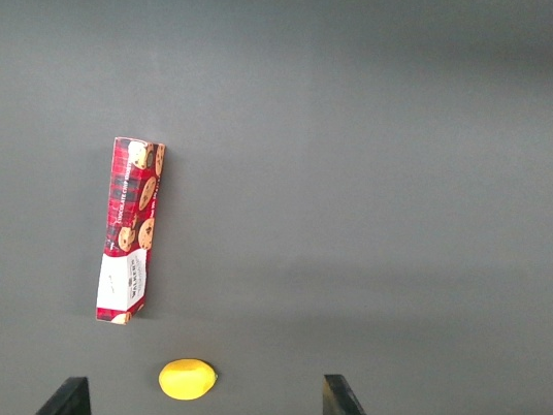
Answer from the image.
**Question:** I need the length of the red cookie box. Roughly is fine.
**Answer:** 23 cm

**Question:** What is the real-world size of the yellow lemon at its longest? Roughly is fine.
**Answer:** 8 cm

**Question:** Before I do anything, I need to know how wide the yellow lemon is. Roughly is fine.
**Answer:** 6 cm

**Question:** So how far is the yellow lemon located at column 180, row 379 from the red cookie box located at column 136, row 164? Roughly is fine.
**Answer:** 31 cm

